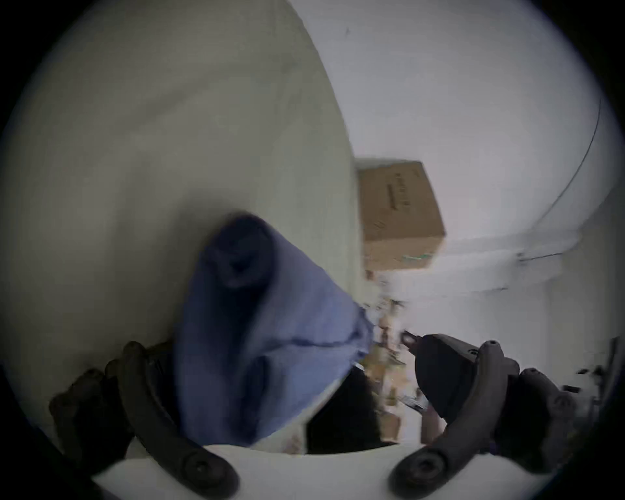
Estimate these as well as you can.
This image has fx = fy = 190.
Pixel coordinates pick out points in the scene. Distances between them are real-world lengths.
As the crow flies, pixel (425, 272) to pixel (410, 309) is 75 centimetres.
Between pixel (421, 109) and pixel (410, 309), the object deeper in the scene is pixel (410, 309).
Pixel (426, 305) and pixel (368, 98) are 322 centimetres apart.
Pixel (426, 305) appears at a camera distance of 280 centimetres.
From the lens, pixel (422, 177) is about 103 centimetres away.
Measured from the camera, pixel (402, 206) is 100 centimetres away.
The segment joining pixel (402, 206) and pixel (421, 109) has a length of 60 centimetres.
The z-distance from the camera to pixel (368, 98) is 73 centimetres.
